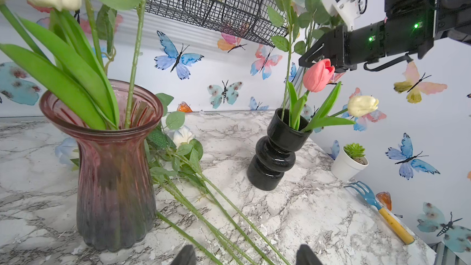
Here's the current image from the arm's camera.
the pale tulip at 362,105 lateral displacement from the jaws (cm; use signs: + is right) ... 19.5
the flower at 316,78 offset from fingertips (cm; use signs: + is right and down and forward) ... [10.4, -5.0, 21.2]
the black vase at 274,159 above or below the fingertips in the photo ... above
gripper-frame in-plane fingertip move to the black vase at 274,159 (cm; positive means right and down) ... [7.3, 12.8]
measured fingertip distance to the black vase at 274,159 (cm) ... 34.0
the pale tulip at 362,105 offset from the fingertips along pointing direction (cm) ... 23.5
